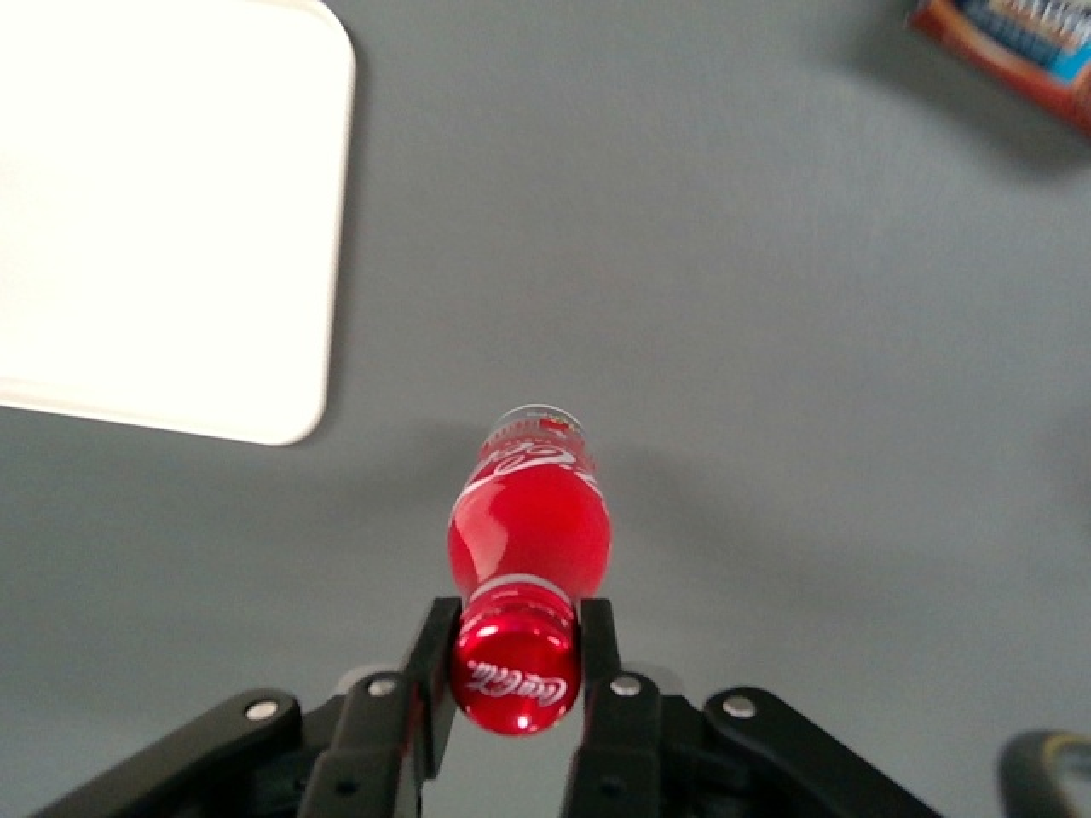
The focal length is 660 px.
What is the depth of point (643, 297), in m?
0.413
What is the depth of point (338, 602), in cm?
44.9
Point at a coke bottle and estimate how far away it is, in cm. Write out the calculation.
Pixel: (529, 535)
Edge pixels: (452, 569), (604, 569)
Size in the image = 604 - 452 = 152 px
Real size ≈ 4.7 cm
Distance = focal length · real size / size in the image = 660 · 4.7 / 152 = 20.4 cm
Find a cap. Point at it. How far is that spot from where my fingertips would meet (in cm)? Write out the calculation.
Where the fingertips would meet: at (512, 635), depth ≈ 15.5 cm
Cap: at (517, 655), depth ≈ 14.4 cm
Ahead = object depth - fingertip depth = 14.4 - 15.5 = -1.1 cm
Right of the fingertips ≈ 0.2 cm
Down from the fingertips ≈ 0.1 cm
Straight-line distance = √(ahead² + right² + down²) = √((-1.1)² + 0.2² + 0.1²) = 1.1 cm
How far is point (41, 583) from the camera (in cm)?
44.6
